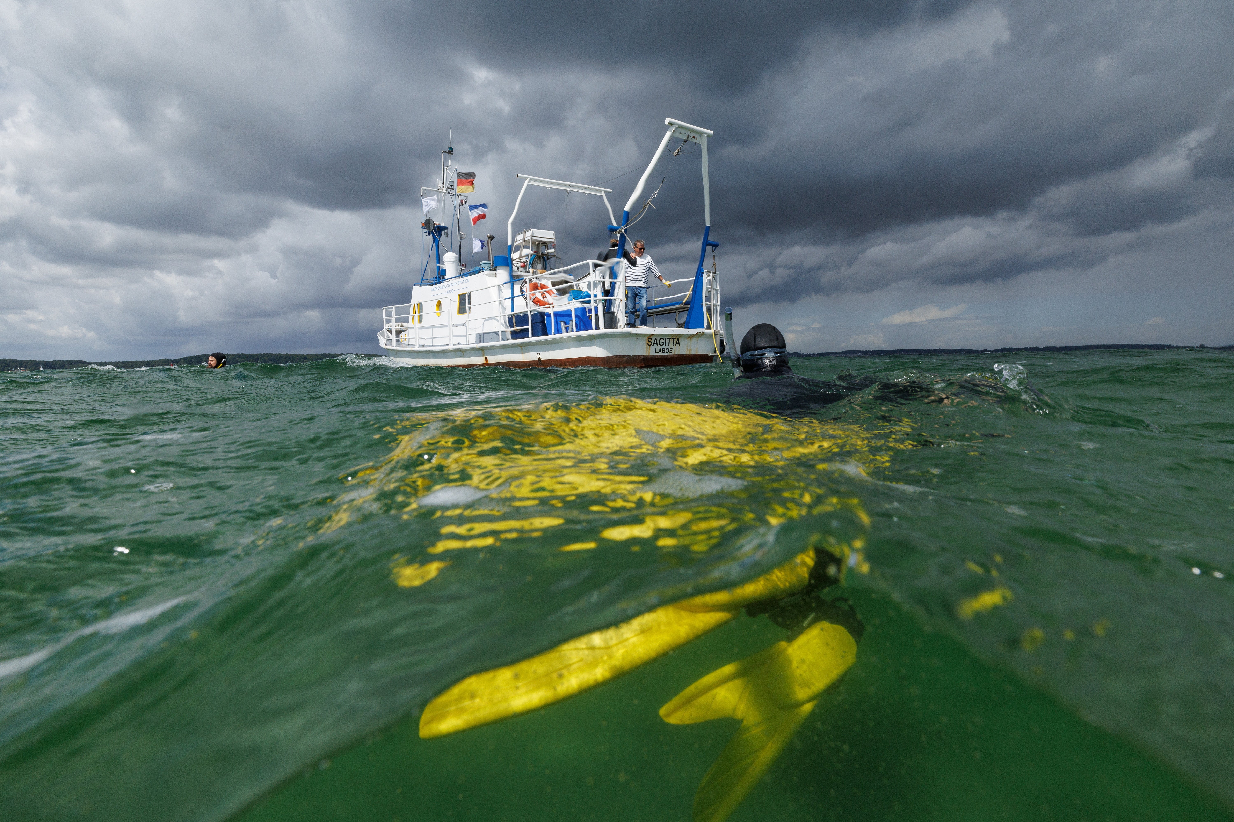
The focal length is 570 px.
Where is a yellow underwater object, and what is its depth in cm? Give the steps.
Location: (597, 653)
Edges: (420, 727), (812, 565)
Apparent size = √((812 - 420)² + (727 - 565)²) = 424 px
True size ≈ 50.0 cm
Depth = focal length · true size / apparent size = 570 · 50.0 / 424 = 67.2 cm
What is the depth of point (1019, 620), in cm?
67.2
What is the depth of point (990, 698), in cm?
66.4
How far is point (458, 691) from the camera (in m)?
0.664
